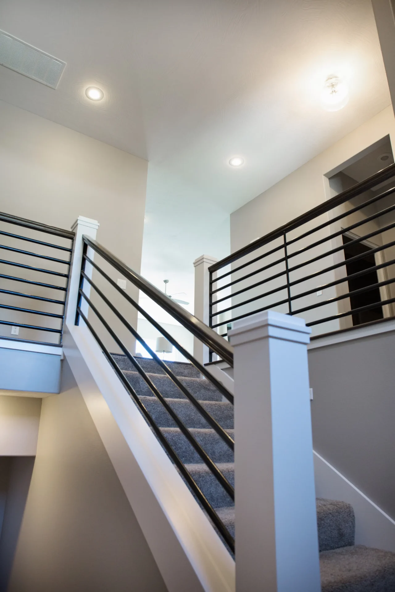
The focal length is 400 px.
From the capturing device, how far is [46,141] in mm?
4398

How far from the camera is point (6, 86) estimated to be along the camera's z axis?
13.1ft

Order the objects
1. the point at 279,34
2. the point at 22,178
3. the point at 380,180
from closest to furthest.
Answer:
the point at 380,180 → the point at 279,34 → the point at 22,178

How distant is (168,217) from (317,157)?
2.52m

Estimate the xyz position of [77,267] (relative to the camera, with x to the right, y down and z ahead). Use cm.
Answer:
(-82, -20, 273)

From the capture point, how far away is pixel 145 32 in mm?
3379

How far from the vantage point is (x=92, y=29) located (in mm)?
3393

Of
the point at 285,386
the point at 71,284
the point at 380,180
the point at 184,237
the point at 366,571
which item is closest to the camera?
the point at 285,386

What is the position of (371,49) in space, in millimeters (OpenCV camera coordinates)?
(1496, -2123, 3436)

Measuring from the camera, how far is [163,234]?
699cm

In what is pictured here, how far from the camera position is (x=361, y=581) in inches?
51.7

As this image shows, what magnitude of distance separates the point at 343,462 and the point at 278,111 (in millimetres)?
3463

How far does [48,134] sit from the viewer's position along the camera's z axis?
4430 mm

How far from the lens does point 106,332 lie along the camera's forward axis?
4.26 meters

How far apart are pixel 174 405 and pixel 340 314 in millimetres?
1128

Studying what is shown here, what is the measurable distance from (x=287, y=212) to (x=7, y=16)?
3469mm

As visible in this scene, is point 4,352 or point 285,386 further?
point 4,352

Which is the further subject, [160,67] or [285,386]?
[160,67]

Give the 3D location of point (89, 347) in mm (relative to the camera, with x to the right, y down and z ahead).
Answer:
(-598, 286, 2221)

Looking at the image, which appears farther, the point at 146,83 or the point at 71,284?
the point at 146,83

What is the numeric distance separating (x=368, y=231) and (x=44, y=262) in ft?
13.5

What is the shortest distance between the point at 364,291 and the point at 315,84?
253cm

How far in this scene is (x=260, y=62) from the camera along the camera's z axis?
141 inches
